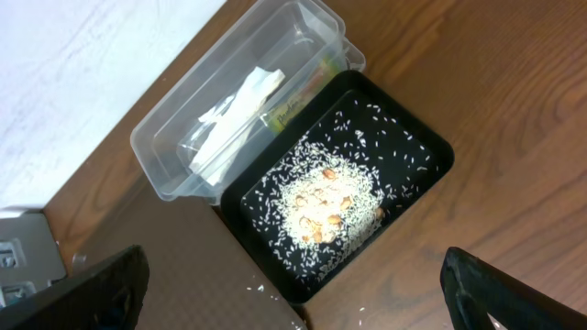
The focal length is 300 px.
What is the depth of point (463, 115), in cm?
37.0
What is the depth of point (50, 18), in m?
0.408
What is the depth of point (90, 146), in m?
0.591
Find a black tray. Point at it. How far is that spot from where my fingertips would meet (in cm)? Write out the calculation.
Where the fingertips would meet: at (290, 273), depth ≈ 9.5 cm
Black tray: at (408, 141), depth ≈ 38.7 cm
Forward = object depth - fingertip depth = 38.7 - 9.5 = 29.2 cm
Right of the fingertips ≈ 15.4 cm
Down from the fingertips ≈ -6.4 cm
Distance = sqrt(forward^2 + right^2 + down^2) = sqrt(29.2^2 + 15.4^2 + (-6.4)^2) = 33.6 cm
